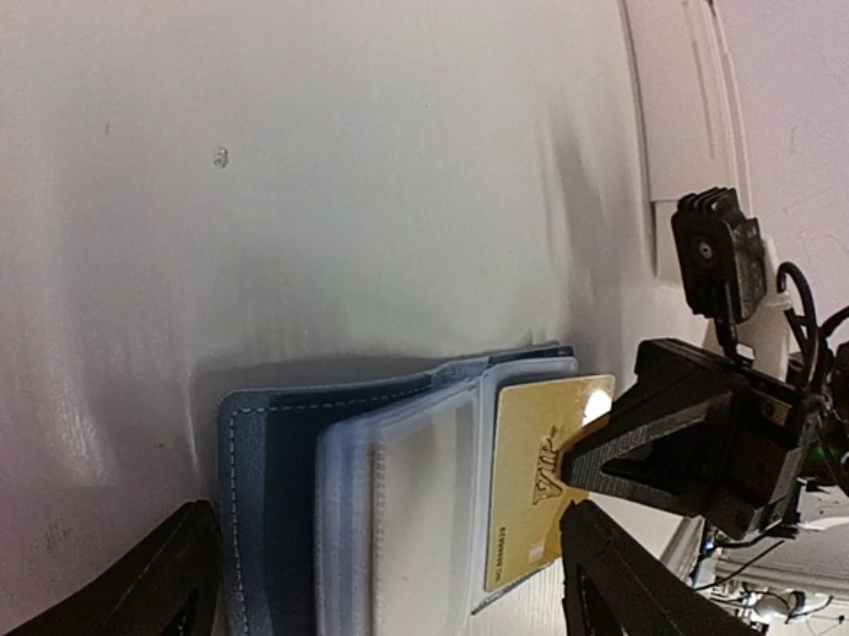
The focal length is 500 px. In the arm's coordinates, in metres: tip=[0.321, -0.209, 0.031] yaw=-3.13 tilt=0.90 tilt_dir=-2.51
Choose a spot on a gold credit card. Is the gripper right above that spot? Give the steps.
Gold credit card: at (541, 415)
Going straight down, the gripper lands at: (351, 520)
Error right in the image ≈ 0.091 m
Error up in the image ≈ 0.007 m
Image right, in the arm's axes = (cos(yaw), sin(yaw)) = (cos(-3.13), sin(-3.13)) = (-1.000, -0.012)
Image up, in the arm's axes = (-sin(yaw), cos(yaw)) = (0.012, -1.000)
Move = error right · image right + error up · image up = 0.091 · (-1.000, -0.012) + 0.007 · (0.012, -1.000) = (-0.091, -0.008) m
Target = tip + move = (0.321, -0.209) + (-0.091, -0.008) = (0.230, -0.217) m
Length of the move = √((-0.091)² + (-0.008)²) = 0.091 m
Lined up (within 0.02 m)? 0.091 ≥ 0.02, so no
